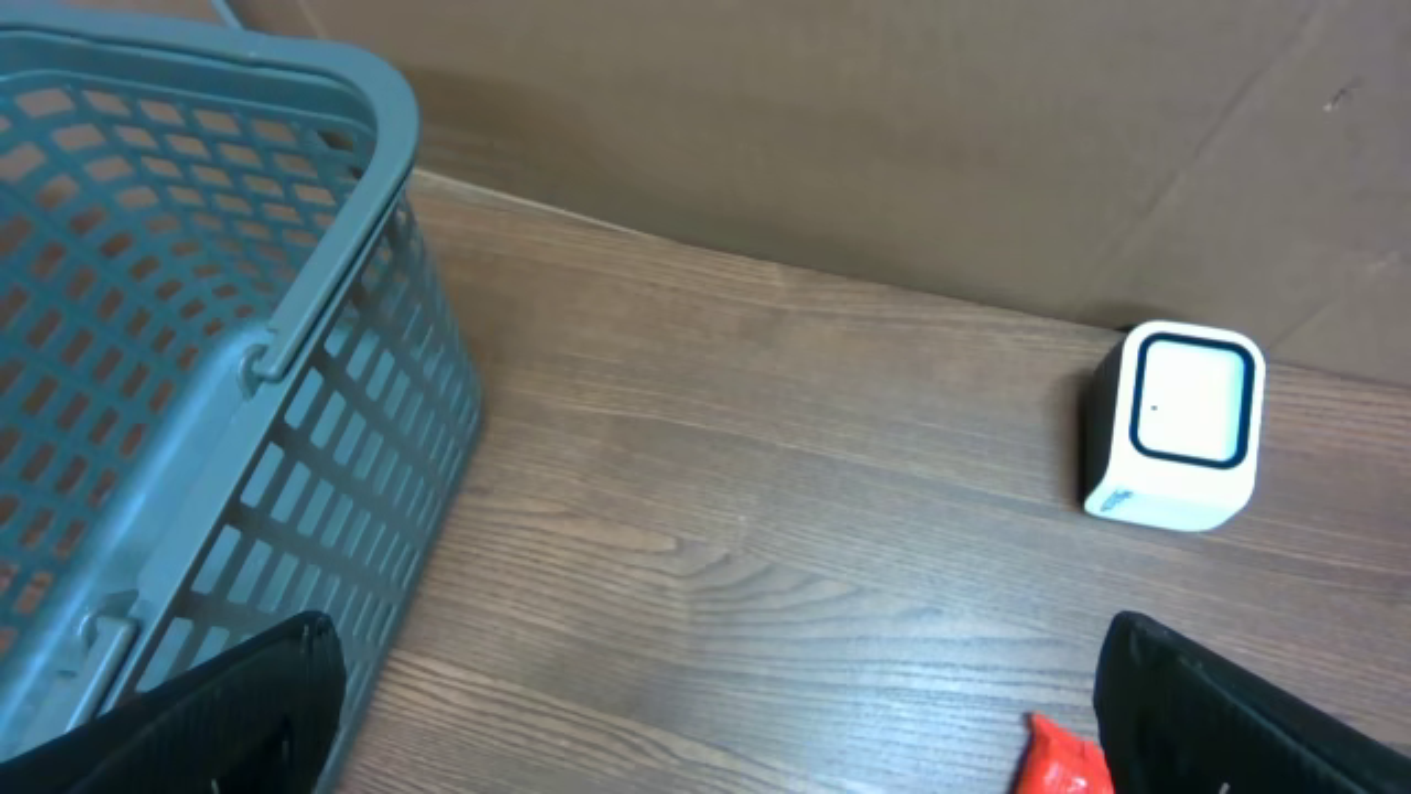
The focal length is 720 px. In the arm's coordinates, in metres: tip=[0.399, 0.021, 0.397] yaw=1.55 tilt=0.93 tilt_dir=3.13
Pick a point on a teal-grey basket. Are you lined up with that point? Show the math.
Teal-grey basket: at (243, 387)
Spot straight below the gripper: (709, 744)
Error right in the image: about -0.181 m
Error up in the image: about 0.116 m
Image right, in the arm's axes = (cos(yaw), sin(yaw)) = (cos(1.55), sin(1.55)) = (0.021, 1.000)
Image up, in the arm's axes = (-sin(yaw), cos(yaw)) = (-1.000, 0.021)
Move = error right * image right + error up * image up = -0.181 * (0.021, 1.000) + 0.116 * (-1.000, 0.021) = (-0.120, -0.179) m
Goal = tip + move = (0.399, 0.021) + (-0.120, -0.179) = (0.279, -0.158) m
Distance to move = sqrt((-0.120)^2 + (-0.179)^2) = 0.216 m
Lined up (within 0.02 m)? 0.216 >= 0.02, so no
